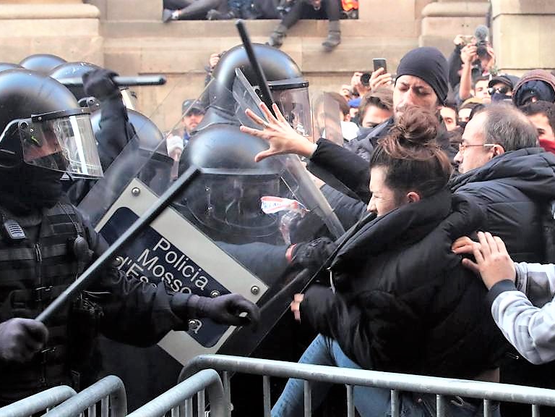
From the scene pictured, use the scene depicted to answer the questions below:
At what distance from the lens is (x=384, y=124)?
408cm

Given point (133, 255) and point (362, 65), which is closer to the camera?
point (133, 255)

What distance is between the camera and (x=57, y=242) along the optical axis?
9.88 ft

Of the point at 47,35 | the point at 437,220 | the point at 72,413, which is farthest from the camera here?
the point at 47,35

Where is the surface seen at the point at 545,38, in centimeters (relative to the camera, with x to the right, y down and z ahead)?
(309, -195, 1097)

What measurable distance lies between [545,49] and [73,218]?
8923 mm

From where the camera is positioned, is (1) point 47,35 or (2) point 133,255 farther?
(1) point 47,35

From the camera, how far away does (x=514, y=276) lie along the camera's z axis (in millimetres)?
2857

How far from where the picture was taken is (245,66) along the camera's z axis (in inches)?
153

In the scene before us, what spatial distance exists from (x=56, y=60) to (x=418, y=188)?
3814 mm

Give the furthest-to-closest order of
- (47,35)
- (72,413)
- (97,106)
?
(47,35) > (97,106) > (72,413)

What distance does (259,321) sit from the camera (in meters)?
3.06

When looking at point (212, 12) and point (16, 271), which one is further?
point (212, 12)

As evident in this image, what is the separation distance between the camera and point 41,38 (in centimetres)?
1048

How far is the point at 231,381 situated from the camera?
3371mm

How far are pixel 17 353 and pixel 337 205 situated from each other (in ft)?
4.56

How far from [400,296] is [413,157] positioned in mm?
422

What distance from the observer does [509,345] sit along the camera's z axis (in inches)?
120

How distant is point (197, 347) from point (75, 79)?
2326 mm

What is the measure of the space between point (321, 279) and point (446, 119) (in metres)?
2.93

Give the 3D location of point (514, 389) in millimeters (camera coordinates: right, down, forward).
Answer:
(597, 454, 2395)

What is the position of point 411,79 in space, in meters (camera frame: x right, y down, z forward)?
(0.57, -0.54, 4.03)

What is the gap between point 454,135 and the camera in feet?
13.3
